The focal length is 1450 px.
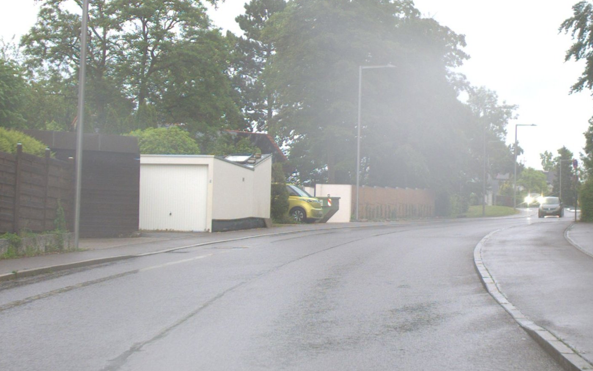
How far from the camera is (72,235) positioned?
31525mm

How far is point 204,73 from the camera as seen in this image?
74.9m

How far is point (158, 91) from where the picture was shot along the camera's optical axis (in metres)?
76.7

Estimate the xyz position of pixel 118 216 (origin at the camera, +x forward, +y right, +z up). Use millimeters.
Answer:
(42229, -5181, -906)

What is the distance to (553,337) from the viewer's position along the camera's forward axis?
14083 millimetres

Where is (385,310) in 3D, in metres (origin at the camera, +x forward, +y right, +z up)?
(18.01, 1.11, -1.54)

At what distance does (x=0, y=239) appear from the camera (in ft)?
89.1

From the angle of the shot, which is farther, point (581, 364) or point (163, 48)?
point (163, 48)

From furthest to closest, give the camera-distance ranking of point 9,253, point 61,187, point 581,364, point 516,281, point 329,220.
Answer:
1. point 329,220
2. point 61,187
3. point 9,253
4. point 516,281
5. point 581,364

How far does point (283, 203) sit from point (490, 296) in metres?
44.5

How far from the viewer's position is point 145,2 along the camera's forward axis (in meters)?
76.8

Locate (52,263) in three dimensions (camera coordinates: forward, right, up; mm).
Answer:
(26076, -4392, -1395)

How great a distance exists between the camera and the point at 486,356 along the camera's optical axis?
1329cm

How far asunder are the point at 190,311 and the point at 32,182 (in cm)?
1231

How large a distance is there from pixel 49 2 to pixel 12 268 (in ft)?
184

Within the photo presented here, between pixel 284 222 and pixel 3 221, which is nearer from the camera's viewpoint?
pixel 3 221

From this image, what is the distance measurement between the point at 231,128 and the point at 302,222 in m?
18.6

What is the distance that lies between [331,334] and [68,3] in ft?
216

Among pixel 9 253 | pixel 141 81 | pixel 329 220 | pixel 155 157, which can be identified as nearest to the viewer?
pixel 9 253

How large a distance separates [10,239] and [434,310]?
470 inches

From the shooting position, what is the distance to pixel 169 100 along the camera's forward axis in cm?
7608

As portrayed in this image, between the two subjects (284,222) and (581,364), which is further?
(284,222)

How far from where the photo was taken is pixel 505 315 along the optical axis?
17.4 metres
